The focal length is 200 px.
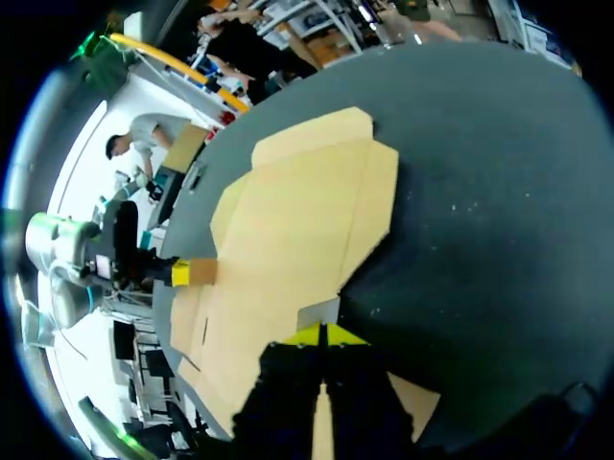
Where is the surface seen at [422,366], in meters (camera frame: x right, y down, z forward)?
(0.060, 0.071, 0.092)

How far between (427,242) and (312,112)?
0.794ft

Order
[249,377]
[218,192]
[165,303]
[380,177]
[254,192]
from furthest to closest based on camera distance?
1. [165,303]
2. [218,192]
3. [254,192]
4. [249,377]
5. [380,177]

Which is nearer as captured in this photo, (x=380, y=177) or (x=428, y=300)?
(x=428, y=300)

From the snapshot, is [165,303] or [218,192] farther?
[165,303]

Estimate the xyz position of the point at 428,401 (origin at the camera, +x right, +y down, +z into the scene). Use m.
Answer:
(0.063, 0.091, 0.079)

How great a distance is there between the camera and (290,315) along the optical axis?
0.16 m

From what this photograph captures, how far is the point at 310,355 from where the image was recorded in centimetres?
6.8

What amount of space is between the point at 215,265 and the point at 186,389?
0.27m

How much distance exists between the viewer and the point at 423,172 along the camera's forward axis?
0.421 ft

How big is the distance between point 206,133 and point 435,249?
1.47 meters

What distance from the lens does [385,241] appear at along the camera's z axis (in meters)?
0.13

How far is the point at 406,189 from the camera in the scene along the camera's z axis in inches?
5.25

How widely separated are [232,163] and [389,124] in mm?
309

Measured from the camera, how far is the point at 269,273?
18.5 centimetres

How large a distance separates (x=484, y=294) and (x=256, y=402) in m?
0.12

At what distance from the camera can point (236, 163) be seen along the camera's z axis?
334 millimetres

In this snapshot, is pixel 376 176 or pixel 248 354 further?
pixel 248 354

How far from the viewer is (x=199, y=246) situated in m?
0.32

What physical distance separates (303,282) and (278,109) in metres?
0.34

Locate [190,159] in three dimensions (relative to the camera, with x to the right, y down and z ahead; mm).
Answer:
(-841, -560, 1008)

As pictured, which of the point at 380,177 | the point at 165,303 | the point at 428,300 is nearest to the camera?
the point at 428,300

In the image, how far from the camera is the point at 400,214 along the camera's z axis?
13.1 centimetres
